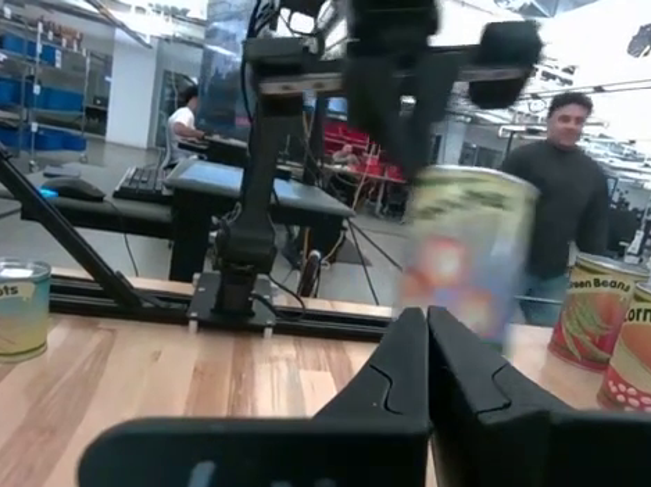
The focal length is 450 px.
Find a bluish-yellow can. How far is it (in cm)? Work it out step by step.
Position in the image: (13, 282)
Edges: (9, 362), (12, 259)
Size in pixels = √((12 − 9)² + (362 − 259)²) = 103 px
Physical size ≈ 11.5 cm
Depth = focal length × physical size / size in pixels = 450 × 11.5 / 103 = 50.2 cm
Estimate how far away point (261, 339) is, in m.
0.691
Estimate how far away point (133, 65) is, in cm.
475.4
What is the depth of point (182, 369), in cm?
56.1
